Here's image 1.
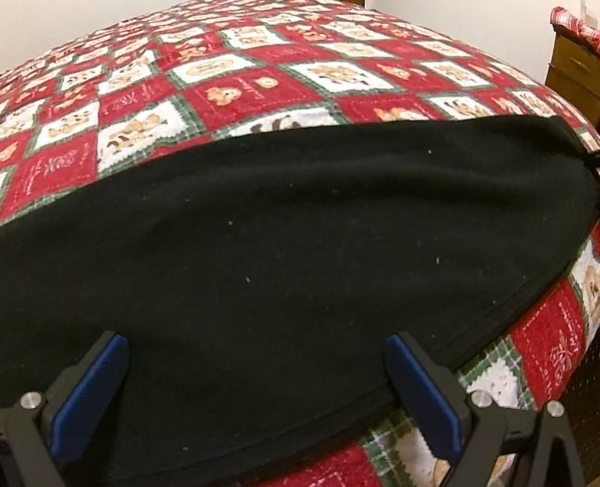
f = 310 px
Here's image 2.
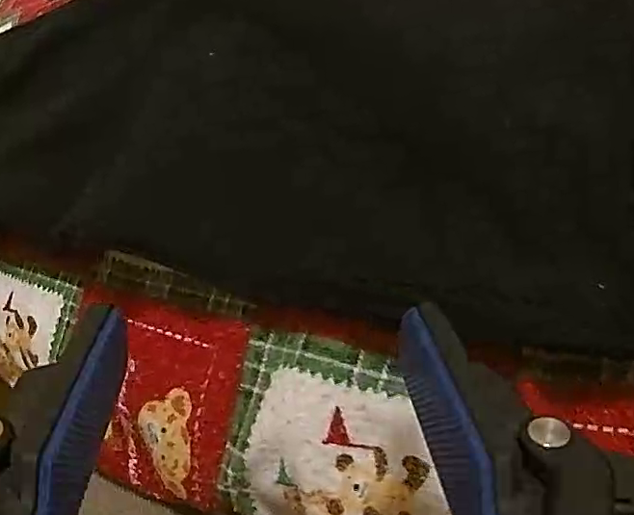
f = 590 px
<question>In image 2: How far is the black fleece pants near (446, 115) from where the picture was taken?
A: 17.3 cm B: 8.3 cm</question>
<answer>A</answer>
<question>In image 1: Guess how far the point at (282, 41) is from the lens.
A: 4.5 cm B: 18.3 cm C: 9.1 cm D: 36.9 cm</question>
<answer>D</answer>
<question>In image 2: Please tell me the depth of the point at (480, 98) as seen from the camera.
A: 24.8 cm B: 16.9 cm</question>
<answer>B</answer>
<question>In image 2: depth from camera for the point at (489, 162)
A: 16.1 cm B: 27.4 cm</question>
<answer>A</answer>
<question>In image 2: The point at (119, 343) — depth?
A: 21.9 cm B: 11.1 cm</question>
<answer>B</answer>
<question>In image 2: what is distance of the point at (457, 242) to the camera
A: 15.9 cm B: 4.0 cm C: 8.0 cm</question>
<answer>A</answer>
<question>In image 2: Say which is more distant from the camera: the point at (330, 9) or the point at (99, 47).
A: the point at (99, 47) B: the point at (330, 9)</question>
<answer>A</answer>
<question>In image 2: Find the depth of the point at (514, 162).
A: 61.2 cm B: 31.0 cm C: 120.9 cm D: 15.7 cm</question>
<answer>D</answer>
